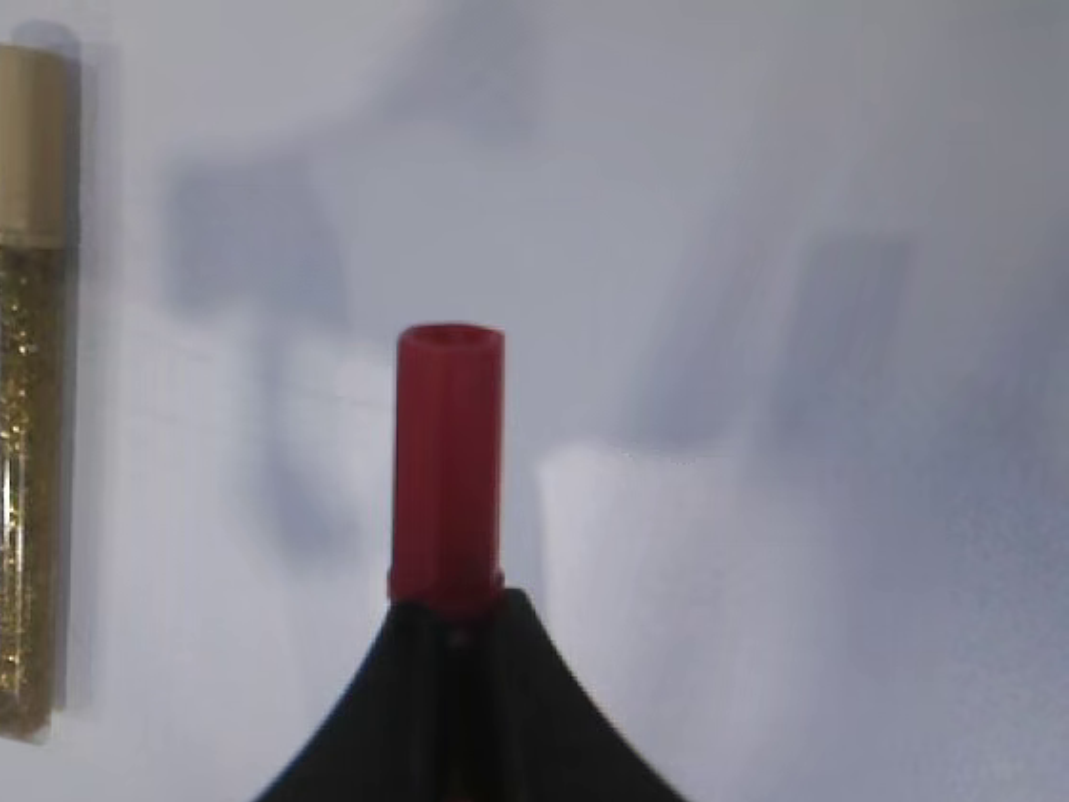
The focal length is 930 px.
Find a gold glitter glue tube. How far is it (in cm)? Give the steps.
Pixel: (16, 486)
Edge pixels: (13, 738), (25, 50)
Size in the image = √((25 - 13)² + (738 - 50)²) = 688 px
Actual size ≈ 12.8 cm
Distance from the camera = focal length × actual size / size in the image = 930 × 12.8 / 688 = 17.3 cm
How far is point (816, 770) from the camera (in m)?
0.182
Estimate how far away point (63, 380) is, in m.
0.176
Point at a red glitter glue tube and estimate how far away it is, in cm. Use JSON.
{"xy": [452, 463], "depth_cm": 9.9}
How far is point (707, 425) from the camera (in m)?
0.168
